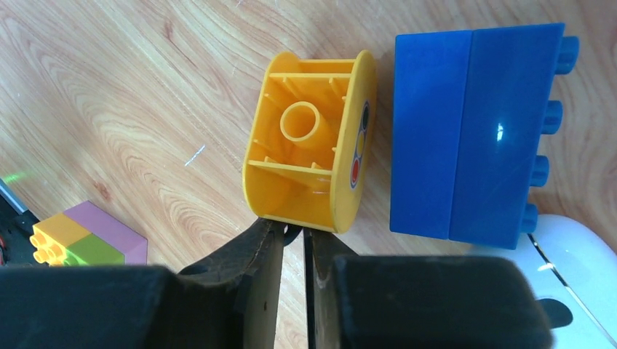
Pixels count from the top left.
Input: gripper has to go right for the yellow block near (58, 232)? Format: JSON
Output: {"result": false}
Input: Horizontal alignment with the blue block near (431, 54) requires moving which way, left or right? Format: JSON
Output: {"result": "right"}
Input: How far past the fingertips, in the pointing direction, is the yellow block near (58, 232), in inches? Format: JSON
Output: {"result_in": 0.9}
